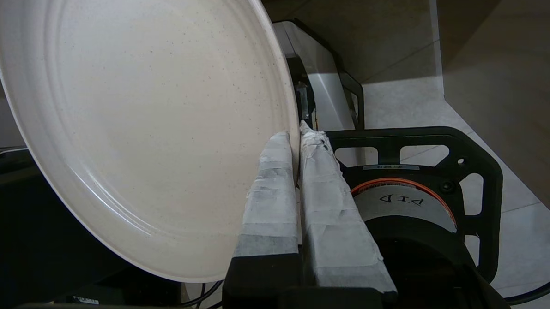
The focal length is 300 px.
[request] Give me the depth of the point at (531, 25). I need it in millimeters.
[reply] About 372 mm.
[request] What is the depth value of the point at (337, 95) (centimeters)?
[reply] Approximately 86.5 cm.
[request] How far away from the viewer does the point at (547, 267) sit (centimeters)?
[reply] Approximately 115.5 cm.
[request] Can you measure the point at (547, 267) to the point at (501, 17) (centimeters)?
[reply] I'd say 119.7 cm.
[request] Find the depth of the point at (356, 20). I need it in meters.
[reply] Looks like 0.989 m.
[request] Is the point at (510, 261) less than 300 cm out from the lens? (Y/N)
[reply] Y
